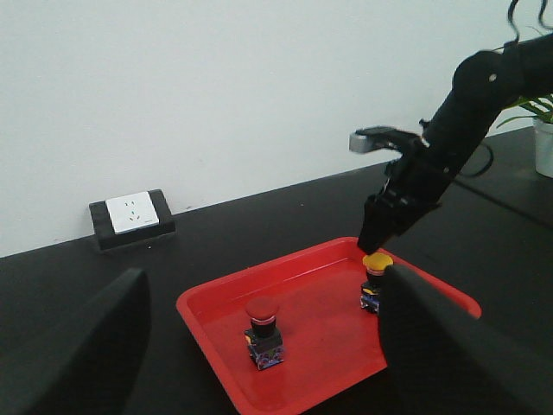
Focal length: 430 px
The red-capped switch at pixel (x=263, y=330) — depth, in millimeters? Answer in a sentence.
The red-capped switch at pixel (x=263, y=330) lies at roughly 482 millimeters from the camera.

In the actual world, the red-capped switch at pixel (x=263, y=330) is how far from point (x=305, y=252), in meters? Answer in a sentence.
The red-capped switch at pixel (x=263, y=330) and point (x=305, y=252) are 0.229 meters apart.

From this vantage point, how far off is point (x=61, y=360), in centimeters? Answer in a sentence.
The estimated depth of point (x=61, y=360) from the camera is 7.3 centimeters.

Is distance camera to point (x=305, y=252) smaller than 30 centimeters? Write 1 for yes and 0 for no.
0

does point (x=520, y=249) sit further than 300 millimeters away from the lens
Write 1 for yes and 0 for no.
1

